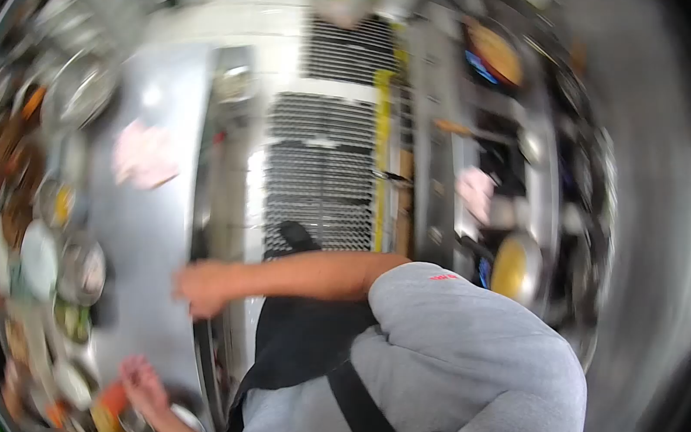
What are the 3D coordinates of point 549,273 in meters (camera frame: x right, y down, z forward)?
(0.740, 0.203, 0.734)

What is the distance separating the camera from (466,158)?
0.731 metres

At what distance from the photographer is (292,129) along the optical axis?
1.346 m

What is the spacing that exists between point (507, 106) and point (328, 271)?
0.925 metres

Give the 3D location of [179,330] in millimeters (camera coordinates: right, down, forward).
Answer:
(-387, 277, 499)

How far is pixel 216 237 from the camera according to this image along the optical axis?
974mm

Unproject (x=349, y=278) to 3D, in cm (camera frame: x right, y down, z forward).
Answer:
(0.5, 8.5, 35.9)

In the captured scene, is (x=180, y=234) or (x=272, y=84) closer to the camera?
(x=180, y=234)

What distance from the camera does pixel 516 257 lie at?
28.08 inches

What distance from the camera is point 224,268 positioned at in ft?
1.296

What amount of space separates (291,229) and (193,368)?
91.0 centimetres

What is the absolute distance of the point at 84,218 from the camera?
398mm

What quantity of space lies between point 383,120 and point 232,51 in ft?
2.958

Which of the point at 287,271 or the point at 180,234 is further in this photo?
the point at 180,234

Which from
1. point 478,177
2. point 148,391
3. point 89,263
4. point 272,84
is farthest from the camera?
point 272,84

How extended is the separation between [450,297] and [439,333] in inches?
1.83

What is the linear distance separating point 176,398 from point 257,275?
1.646ft

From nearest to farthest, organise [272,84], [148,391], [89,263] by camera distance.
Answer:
[148,391]
[89,263]
[272,84]

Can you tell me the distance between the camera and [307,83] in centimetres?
135.8

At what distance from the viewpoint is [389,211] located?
1.393m

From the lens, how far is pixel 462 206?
72.3cm

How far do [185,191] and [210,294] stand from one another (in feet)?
0.821

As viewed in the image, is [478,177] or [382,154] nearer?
[478,177]
